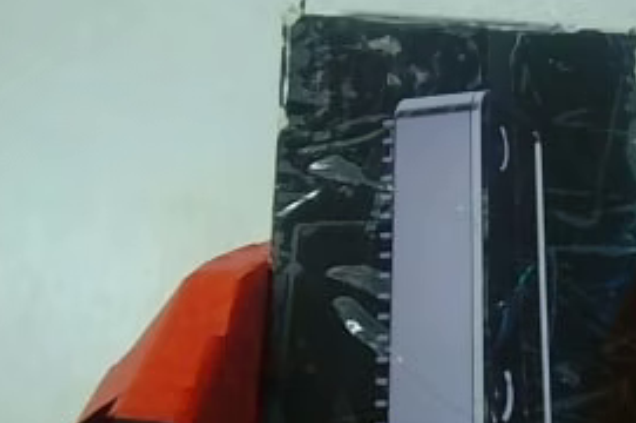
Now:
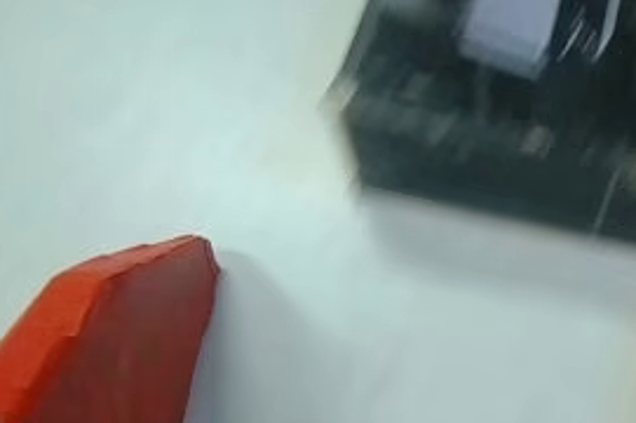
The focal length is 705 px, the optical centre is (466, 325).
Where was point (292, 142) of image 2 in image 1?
out of view
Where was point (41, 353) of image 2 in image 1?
on the gripper
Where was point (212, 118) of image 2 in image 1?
out of view
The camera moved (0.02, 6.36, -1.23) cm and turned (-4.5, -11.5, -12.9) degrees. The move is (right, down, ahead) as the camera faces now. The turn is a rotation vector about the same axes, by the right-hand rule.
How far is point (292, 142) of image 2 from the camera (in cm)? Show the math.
Match in image 1: out of view, so can't triangulate
Depth by eye ~ 14.2 cm
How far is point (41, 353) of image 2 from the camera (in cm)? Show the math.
Match in image 1: it moves with the camera, so can't triangulate
Depth by eye ~ 8.0 cm
